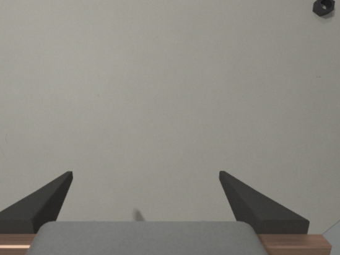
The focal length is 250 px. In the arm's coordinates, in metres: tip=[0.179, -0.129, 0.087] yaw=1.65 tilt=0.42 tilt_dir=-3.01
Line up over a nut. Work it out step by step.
Nut: at (326, 3)
Spot straight below the gripper: (147, 166)
Gap right in the image: about 0.147 m
Gap up in the image: about 0.131 m
Image right, in the arm's axes = (cos(yaw), sin(yaw)) = (cos(1.65), sin(1.65)) = (-0.079, 0.997)
Image up, in the arm's axes = (-sin(yaw), cos(yaw)) = (-0.997, -0.079)
Move = gap right * image right + gap up * image up = 0.147 * (-0.079, 0.997) + 0.131 * (-0.997, -0.079) = (-0.142, 0.136) m
Target = tip + move = (0.179, -0.129) + (-0.142, 0.136) = (0.037, 0.007) m
Distance to move = sqrt((-0.142)^2 + 0.136^2) = 0.197 m
Lined up before moving (within 0.02 m)? 0.197 >= 0.02, so no
